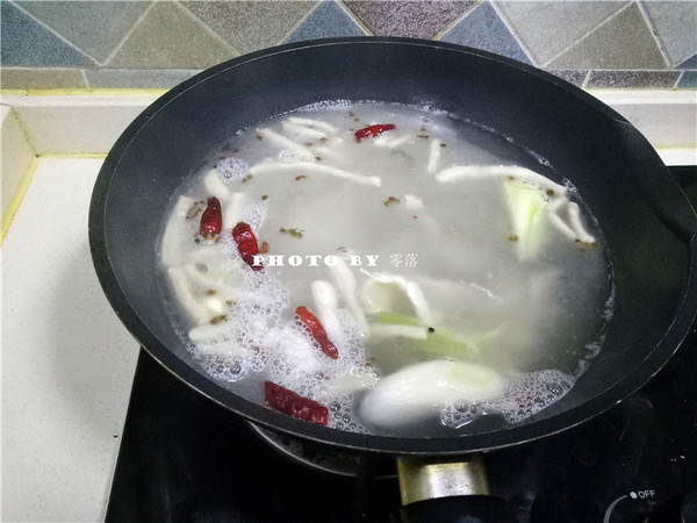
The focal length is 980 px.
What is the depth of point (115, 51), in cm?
63.9
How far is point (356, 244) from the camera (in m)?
0.567
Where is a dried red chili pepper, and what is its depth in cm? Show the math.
Pixel: (294, 403)
Opposite edges: (264, 389), (328, 418)
Size in pixels = √((328 − 264)² + (418 − 389)²) = 70 px
Physical size ≈ 3.4 cm
Distance = focal length × physical size / size in pixels = 980 × 3.4 / 70 = 47.6 cm
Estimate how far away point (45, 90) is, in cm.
65.9
